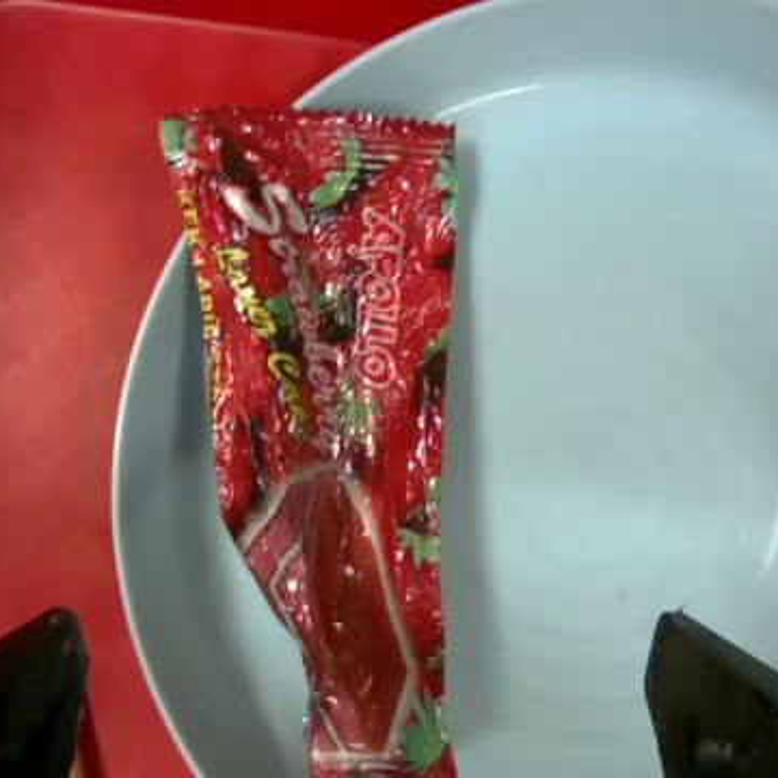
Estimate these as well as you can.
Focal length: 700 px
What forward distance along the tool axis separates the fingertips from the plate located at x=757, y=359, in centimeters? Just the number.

5.5

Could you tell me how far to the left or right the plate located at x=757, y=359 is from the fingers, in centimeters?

right: 7.6

